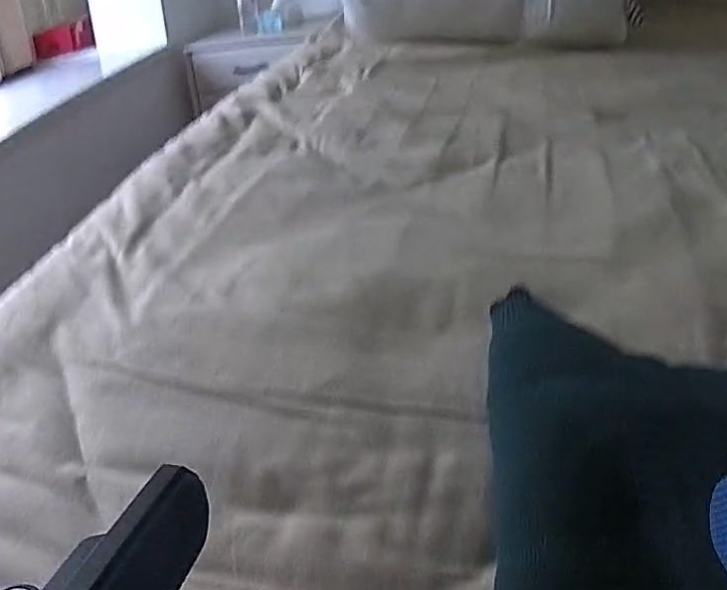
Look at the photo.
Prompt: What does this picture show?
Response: It shows a bed with a wrinkled beige cover, a dark teal fabric item lying on it, a pale pillow at the far end and a bedside drawer unit next to a window ledge.

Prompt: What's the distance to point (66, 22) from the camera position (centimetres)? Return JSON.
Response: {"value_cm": 195.0}

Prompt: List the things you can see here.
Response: Bed with beige cover, pale pillow, dark teal fabric item, bedside drawers, window ledge, red object, black gripper part

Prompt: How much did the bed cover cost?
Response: I can't tell the price of the bed cover from the photo.

